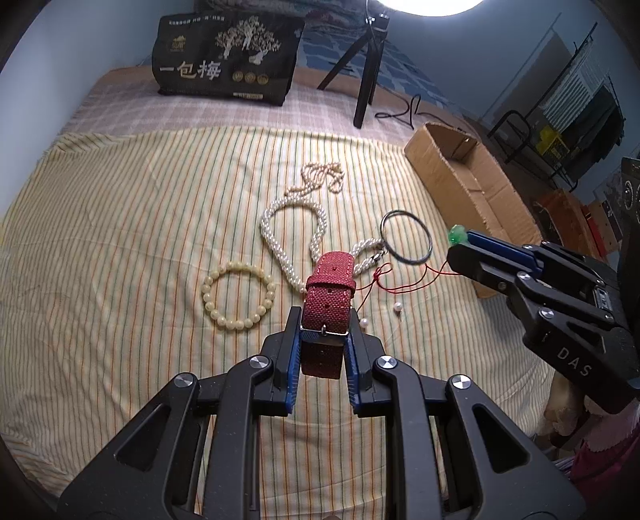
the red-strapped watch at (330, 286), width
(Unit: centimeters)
1.9 cm

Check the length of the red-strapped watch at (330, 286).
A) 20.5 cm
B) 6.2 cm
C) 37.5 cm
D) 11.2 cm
B)

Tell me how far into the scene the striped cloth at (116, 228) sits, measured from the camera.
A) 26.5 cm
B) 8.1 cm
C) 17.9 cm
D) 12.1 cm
C)

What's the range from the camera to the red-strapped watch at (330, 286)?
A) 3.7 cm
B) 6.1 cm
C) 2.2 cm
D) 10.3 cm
D)

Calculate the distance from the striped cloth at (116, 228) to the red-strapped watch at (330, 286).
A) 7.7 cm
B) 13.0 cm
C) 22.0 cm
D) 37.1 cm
C)

